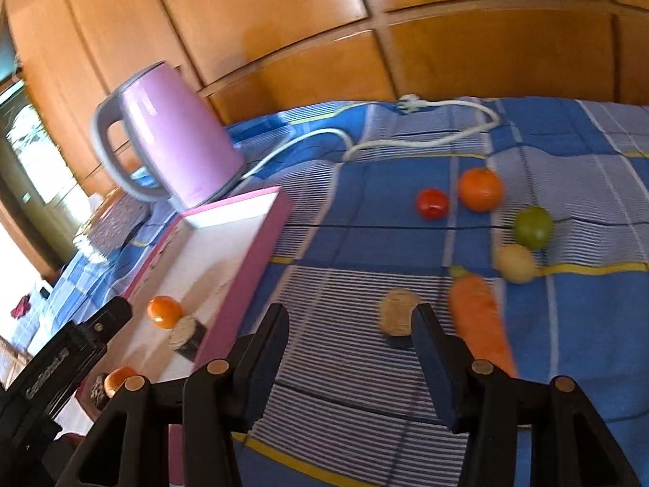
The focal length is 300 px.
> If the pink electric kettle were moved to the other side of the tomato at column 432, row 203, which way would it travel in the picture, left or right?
right
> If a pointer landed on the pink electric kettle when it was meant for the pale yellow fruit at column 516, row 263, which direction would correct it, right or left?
right
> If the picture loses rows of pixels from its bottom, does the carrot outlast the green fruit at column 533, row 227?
no
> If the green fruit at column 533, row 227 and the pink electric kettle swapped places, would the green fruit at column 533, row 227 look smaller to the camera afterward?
yes
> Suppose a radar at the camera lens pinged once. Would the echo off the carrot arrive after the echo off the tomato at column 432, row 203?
no
